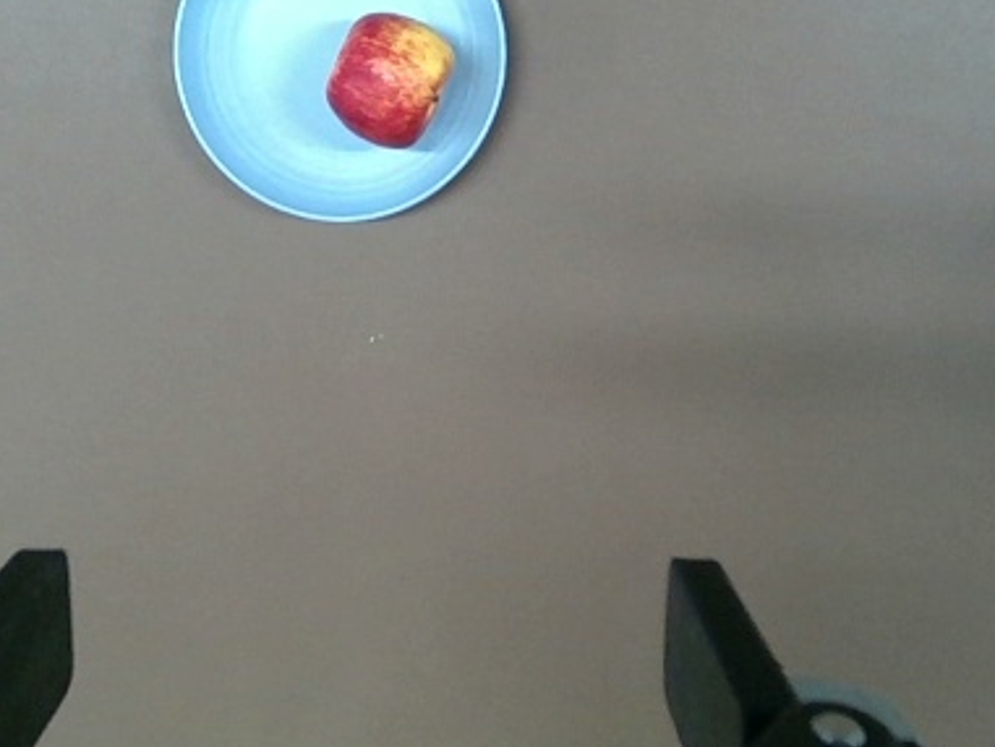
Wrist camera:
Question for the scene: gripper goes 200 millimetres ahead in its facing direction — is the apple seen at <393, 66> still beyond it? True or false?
True
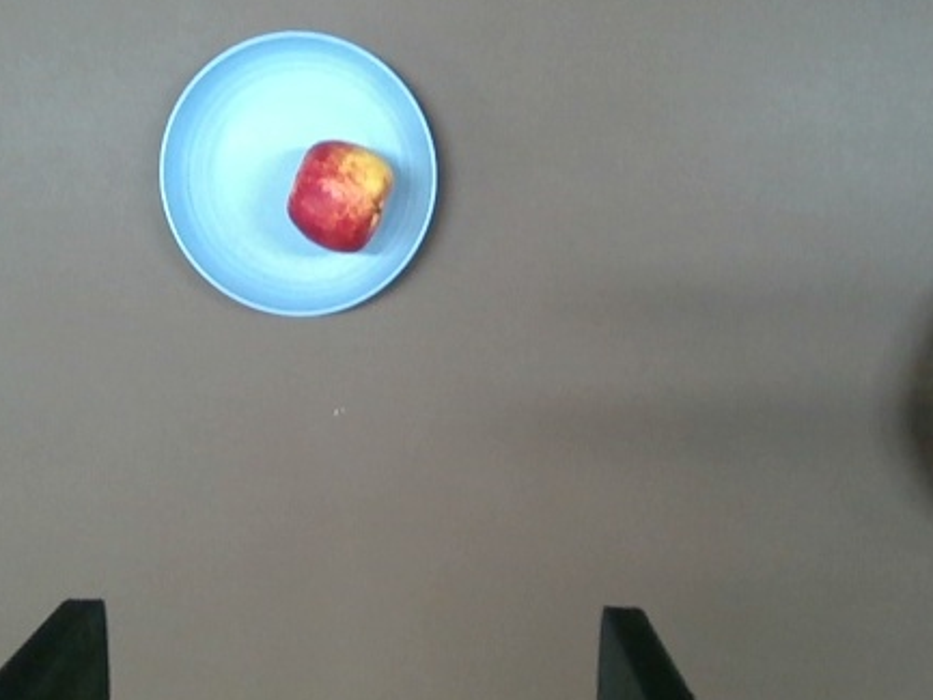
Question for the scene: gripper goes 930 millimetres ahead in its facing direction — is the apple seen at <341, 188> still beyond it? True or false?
False
